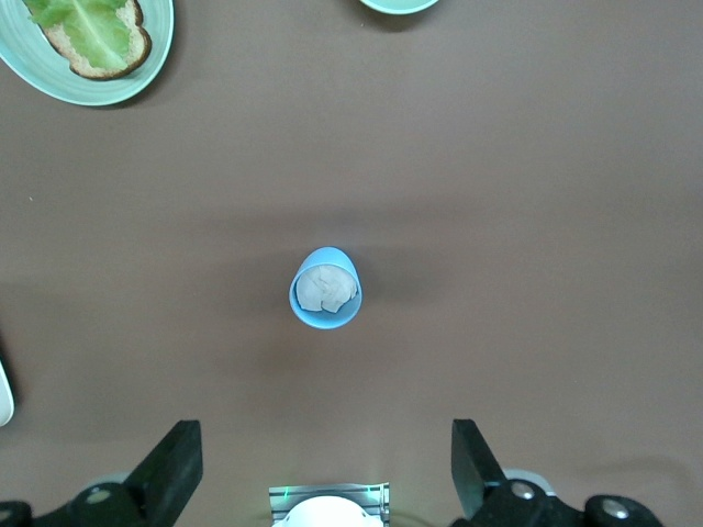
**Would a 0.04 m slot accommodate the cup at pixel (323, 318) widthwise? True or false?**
False

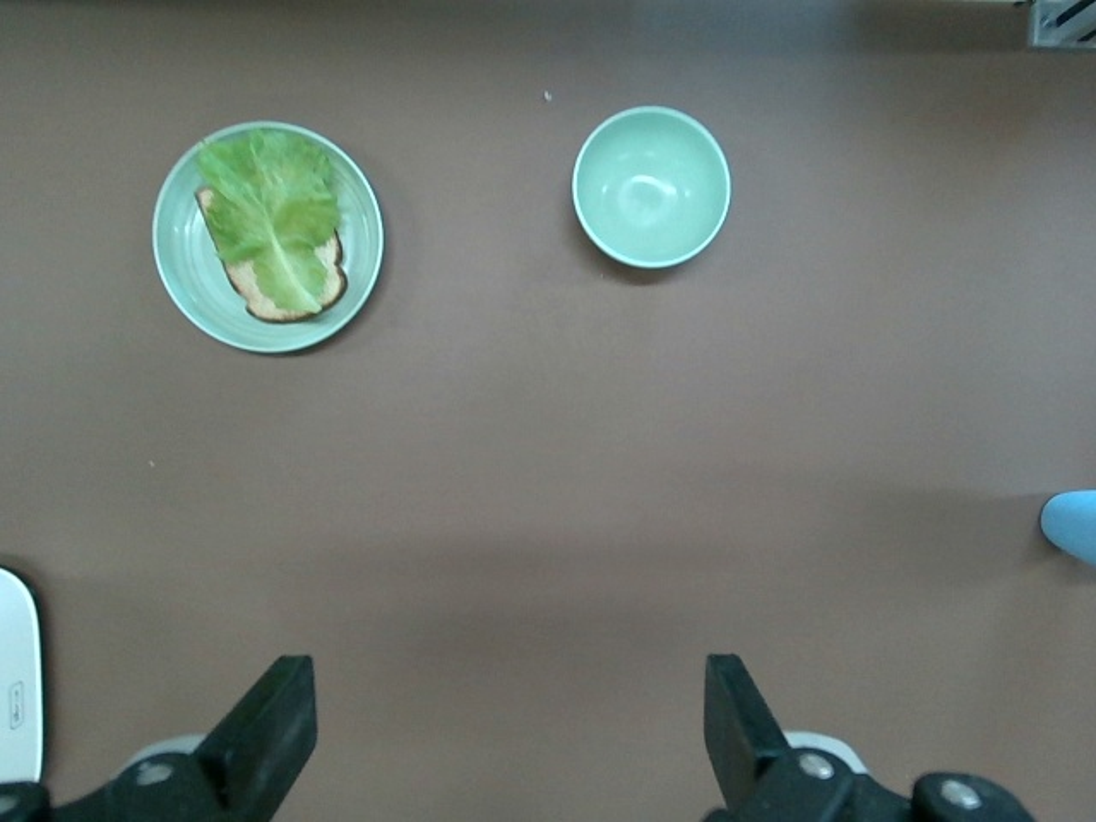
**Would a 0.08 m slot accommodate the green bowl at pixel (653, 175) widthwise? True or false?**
False

